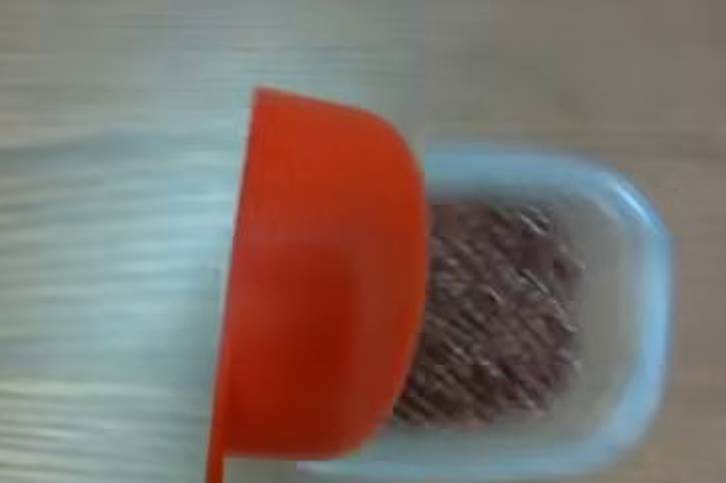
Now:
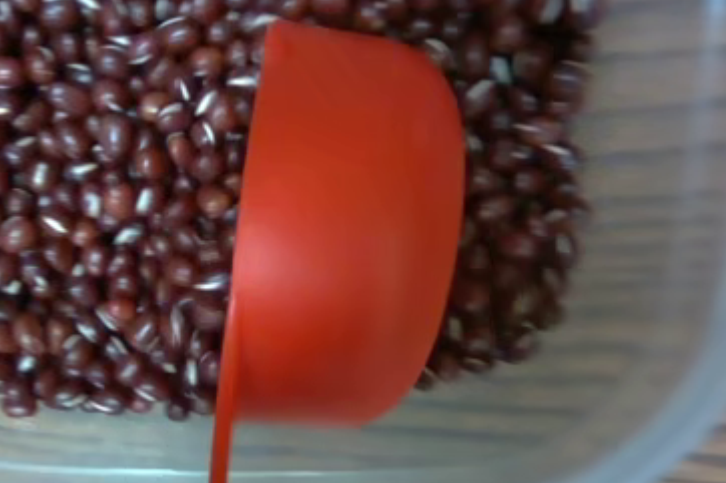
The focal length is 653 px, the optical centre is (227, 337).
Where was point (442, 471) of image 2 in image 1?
[497, 482]
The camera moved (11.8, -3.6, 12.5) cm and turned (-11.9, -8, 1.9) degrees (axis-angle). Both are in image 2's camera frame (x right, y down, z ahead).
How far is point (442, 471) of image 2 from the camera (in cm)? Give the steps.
Match in image 1: (497, 482)
Lens distortion: small
Corrected for the turn = (497, 482) rotated by (11.9, 8, -1.9) degrees = (606, 338)
Disparity in x = 606 − 442 = 164 px
Pixels from centre = 606 − 227 = 379 px
Depth = (focal length × move right − pixels from centre × move ahead) / disparity = (653 × 11.8 − 379 × 12.5) / 164 = (7705.4 − 4737.5) / 164 = 2967.9 / 164 = 18.1 cm
